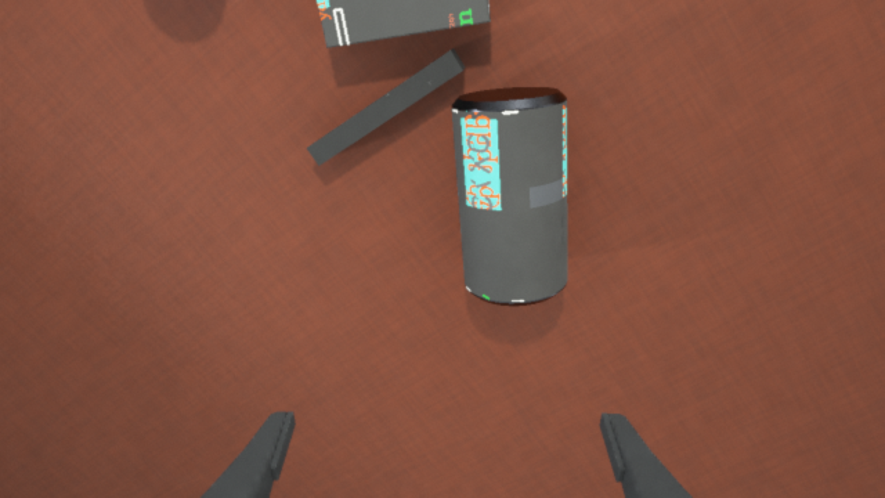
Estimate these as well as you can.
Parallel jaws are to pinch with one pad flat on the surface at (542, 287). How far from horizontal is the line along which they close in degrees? About 61 degrees.
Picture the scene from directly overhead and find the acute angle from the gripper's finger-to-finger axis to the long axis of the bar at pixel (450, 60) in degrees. About 33 degrees.
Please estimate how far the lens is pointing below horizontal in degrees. About 67 degrees.
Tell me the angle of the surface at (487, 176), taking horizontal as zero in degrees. About 25 degrees.
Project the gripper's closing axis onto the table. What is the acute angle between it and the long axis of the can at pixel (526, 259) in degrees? About 85 degrees.
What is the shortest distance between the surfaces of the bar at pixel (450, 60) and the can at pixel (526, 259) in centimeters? About 1.1 centimetres.
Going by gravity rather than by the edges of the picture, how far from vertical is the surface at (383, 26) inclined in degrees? About 90 degrees.
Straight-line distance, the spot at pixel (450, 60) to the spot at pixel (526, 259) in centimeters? About 12.4 centimetres.
